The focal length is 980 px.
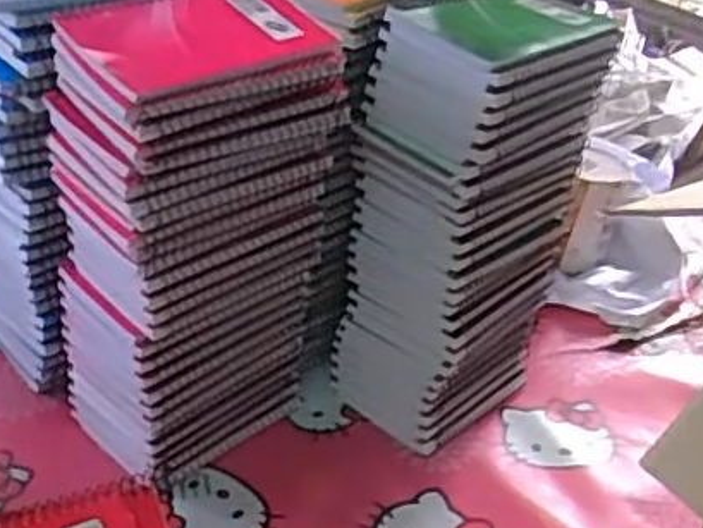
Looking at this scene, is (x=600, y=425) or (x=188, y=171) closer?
(x=188, y=171)

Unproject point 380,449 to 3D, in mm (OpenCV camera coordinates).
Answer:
(20, 128, 678)

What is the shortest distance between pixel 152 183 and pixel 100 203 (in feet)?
0.149

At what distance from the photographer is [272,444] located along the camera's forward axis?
0.672 m

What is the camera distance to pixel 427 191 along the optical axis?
59.1 cm

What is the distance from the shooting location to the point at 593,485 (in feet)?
2.200

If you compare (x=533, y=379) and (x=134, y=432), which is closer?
(x=134, y=432)

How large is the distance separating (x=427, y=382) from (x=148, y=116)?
0.279 meters

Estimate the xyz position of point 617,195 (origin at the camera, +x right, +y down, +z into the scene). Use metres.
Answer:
(0.234, -0.060, 0.867)

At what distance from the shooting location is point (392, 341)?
662mm

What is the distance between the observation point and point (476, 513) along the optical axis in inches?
25.12

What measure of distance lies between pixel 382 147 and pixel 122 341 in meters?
0.196

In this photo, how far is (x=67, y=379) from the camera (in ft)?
2.163

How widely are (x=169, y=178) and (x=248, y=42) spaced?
0.086 meters

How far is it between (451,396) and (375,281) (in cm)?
9.3

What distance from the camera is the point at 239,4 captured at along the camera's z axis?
552mm

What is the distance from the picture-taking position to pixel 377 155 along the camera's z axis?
0.613 meters

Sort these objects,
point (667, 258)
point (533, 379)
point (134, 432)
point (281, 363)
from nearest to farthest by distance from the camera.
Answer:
point (134, 432)
point (281, 363)
point (533, 379)
point (667, 258)

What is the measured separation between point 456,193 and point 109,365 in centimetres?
23.4

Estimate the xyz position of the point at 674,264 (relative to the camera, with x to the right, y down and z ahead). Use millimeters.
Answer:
(290, 0, 886)

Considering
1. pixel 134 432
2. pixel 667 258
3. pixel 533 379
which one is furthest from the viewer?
pixel 667 258

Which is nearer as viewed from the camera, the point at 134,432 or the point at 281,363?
the point at 134,432

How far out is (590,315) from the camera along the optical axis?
0.829 meters
